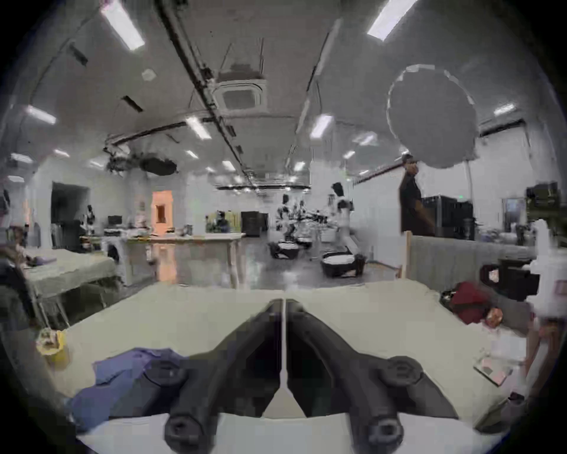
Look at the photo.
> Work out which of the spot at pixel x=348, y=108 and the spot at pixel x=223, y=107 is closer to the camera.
the spot at pixel x=223, y=107
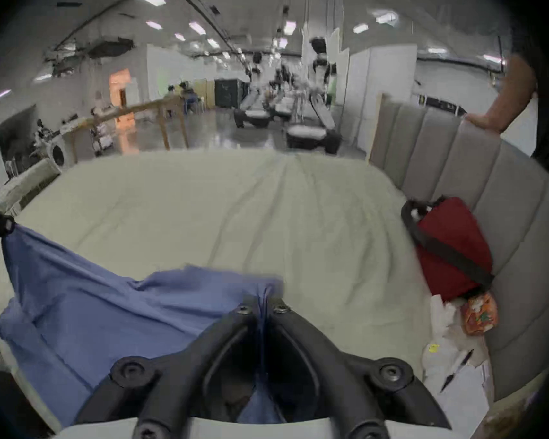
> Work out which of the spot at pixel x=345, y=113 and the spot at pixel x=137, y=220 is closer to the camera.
the spot at pixel x=137, y=220
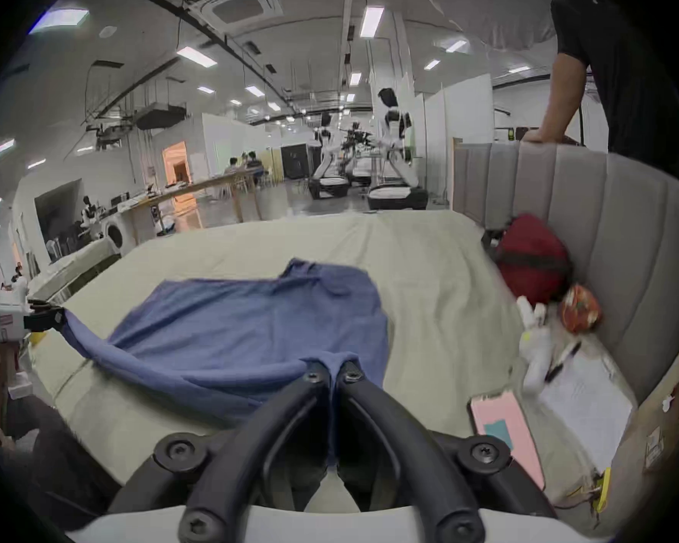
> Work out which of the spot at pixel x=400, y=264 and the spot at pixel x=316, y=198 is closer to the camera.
the spot at pixel x=400, y=264
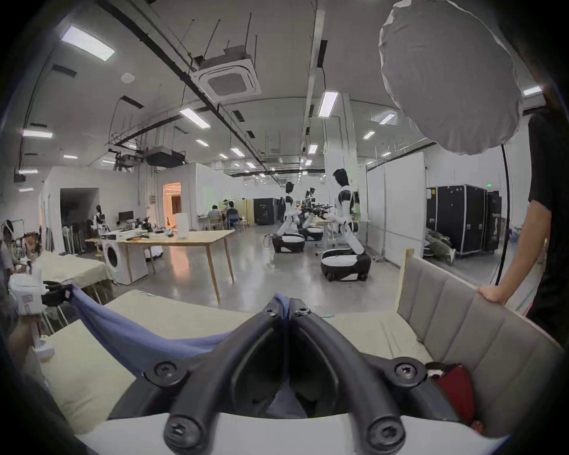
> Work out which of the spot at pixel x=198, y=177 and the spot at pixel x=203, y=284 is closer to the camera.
the spot at pixel x=203, y=284
